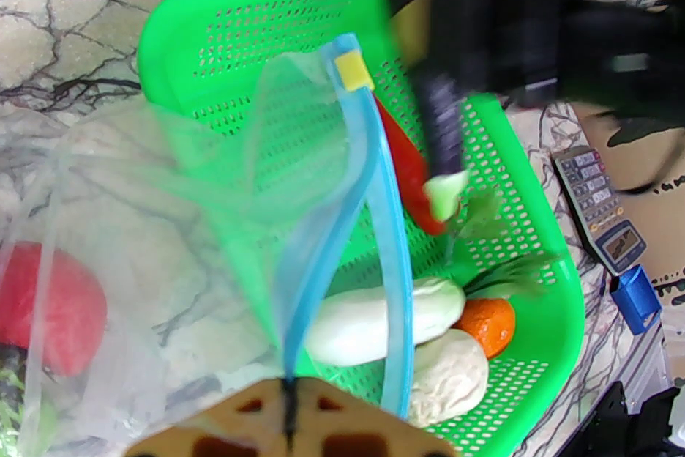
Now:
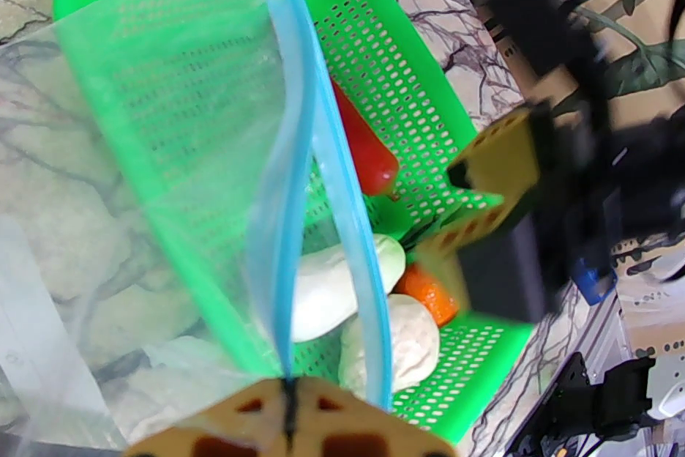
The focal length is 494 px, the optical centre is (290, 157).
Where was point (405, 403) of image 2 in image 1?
[451, 430]
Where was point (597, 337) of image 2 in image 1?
[638, 367]
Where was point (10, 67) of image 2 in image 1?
[90, 104]
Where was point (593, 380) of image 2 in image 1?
[630, 409]
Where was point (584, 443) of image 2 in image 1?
out of view
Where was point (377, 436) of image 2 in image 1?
on the gripper
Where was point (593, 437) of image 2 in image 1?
out of view
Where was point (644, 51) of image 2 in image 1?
out of view
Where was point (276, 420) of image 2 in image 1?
on the gripper
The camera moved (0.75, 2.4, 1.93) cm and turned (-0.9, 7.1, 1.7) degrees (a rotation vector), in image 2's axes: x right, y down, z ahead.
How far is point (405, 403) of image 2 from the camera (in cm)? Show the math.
Match in image 1: (451, 430)
Lens distortion: too large to triangulate
Depth by eye ≈ 29.5 cm
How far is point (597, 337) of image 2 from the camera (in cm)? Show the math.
Match in image 1: (638, 367)
Lens distortion: too large to triangulate
Depth by eye ≈ 57.4 cm
